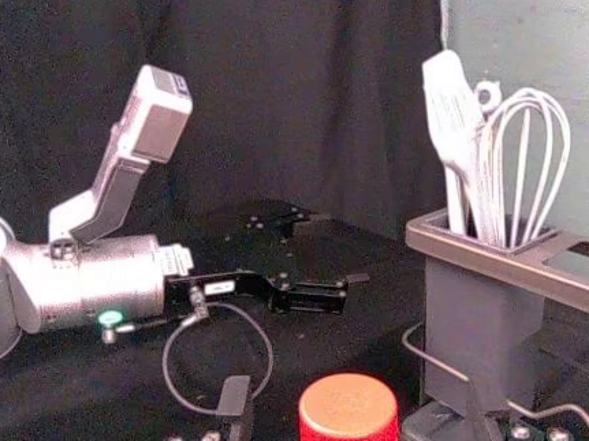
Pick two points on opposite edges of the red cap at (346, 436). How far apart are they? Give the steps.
Physical size ≈ 2.9 cm
Edges: (299, 436), (399, 436)
Size in the image = 399 − 299 = 100 px
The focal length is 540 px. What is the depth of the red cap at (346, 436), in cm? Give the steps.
Depth = focal length × physical size ÷ size in the image = 540 × 2.9 ÷ 100 = 15.7 cm
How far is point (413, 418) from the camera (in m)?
0.371
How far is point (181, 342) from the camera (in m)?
0.500
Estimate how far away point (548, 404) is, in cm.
40.8
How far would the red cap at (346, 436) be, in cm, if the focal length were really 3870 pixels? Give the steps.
Depth = focal length × physical size ÷ size in the image = 3870 × 2.9 ÷ 100 = 112.2 cm
